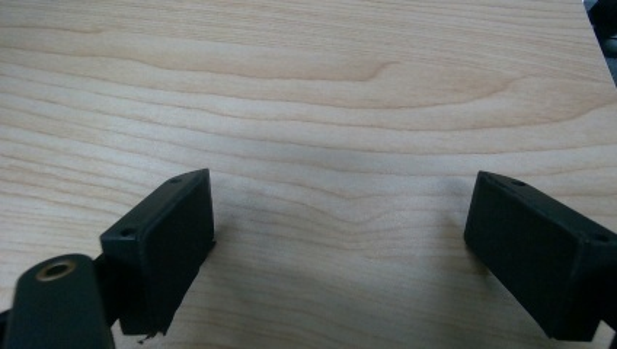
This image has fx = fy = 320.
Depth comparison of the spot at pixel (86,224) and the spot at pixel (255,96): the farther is the spot at pixel (255,96).
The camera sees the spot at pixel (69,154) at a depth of one hundred seventeen millimetres.
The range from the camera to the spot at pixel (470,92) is one hundred twenty-eight millimetres.
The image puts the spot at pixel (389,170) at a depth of one hundred thirteen millimetres.
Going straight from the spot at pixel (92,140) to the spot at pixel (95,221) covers thirty-four millimetres.
